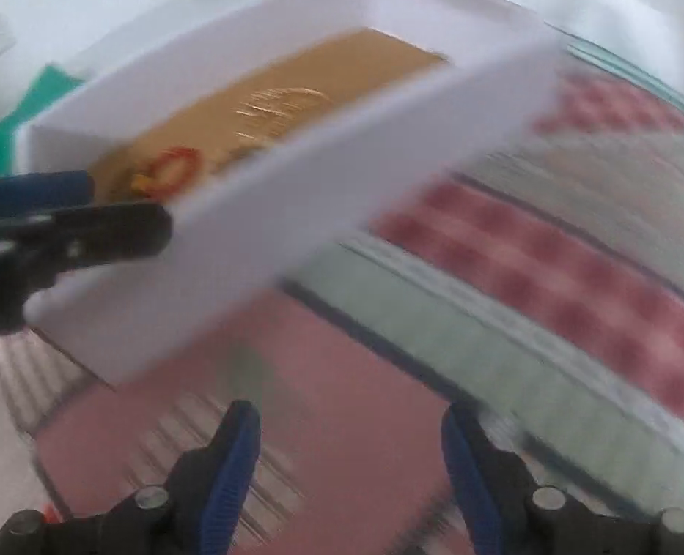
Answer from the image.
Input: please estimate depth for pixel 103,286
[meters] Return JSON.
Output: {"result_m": 0.227}
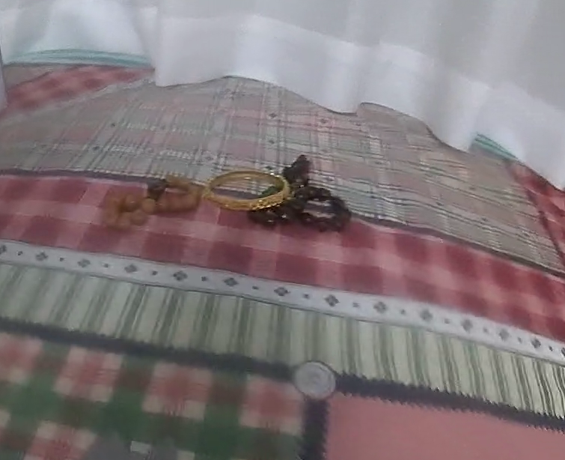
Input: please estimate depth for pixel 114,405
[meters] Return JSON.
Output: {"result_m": 0.207}
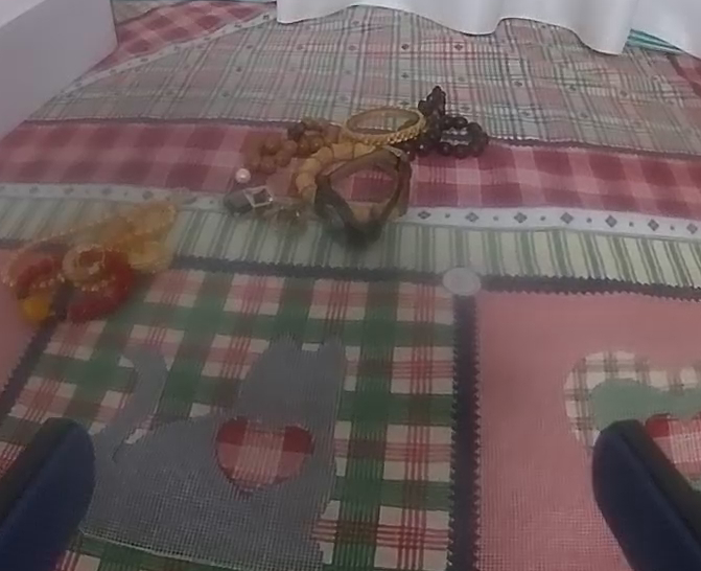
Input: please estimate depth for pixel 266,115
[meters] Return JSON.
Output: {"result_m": 0.520}
